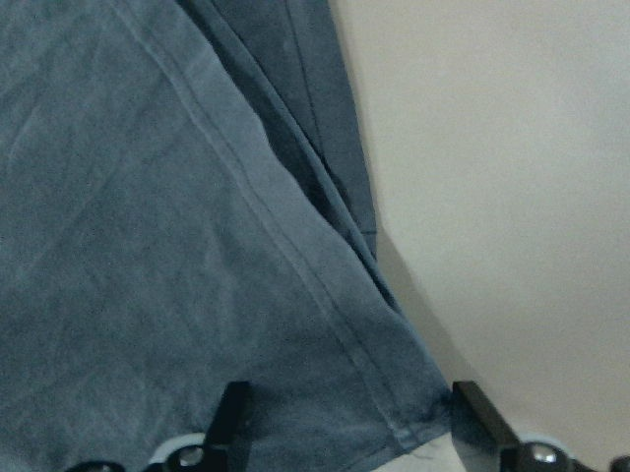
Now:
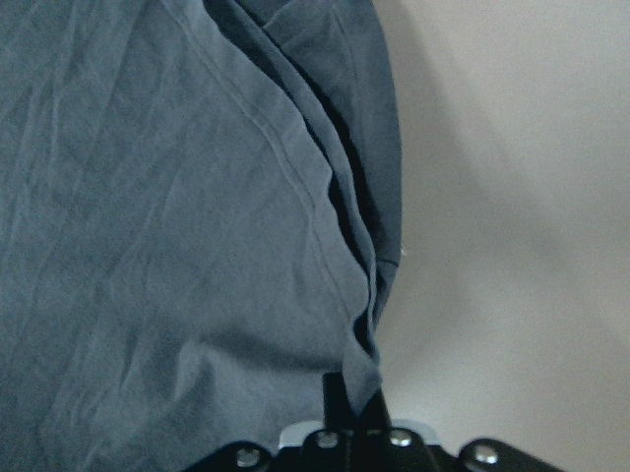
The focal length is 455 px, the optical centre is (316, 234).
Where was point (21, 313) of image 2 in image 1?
out of view
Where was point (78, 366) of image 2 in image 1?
out of view
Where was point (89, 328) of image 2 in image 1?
out of view
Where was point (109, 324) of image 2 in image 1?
out of view
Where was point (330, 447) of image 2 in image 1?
on the gripper
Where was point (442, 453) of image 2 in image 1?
on the gripper
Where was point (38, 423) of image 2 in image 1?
out of view
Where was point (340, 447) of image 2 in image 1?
on the gripper
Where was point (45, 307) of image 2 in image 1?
out of view
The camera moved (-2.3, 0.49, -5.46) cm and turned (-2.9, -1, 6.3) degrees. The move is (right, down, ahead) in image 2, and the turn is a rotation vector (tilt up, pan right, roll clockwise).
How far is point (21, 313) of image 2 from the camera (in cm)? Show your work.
In image 1: out of view, so can't triangulate
Depth ≈ 23.0 cm
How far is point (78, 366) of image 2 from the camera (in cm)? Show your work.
In image 1: out of view, so can't triangulate
Depth ≈ 22.6 cm
